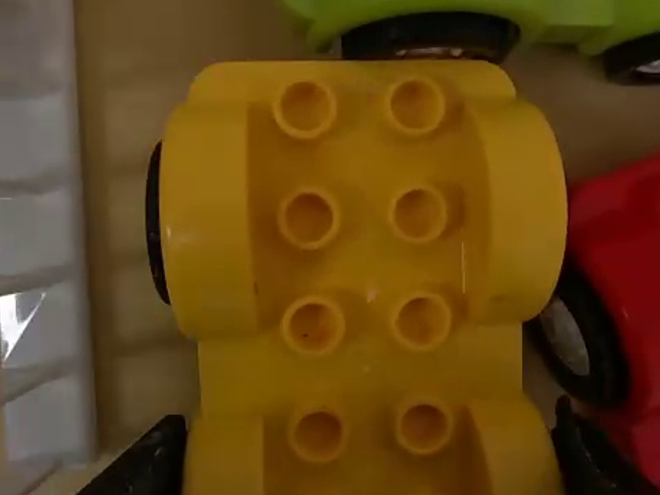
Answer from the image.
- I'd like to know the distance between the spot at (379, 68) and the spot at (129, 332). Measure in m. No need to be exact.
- 0.07 m
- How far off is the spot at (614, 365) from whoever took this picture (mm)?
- 89 mm
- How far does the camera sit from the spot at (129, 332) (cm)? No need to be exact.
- 10 cm
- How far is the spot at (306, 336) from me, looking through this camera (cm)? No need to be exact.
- 7 cm
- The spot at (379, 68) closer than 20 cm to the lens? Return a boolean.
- true
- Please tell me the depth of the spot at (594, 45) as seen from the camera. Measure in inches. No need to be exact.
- 4 in
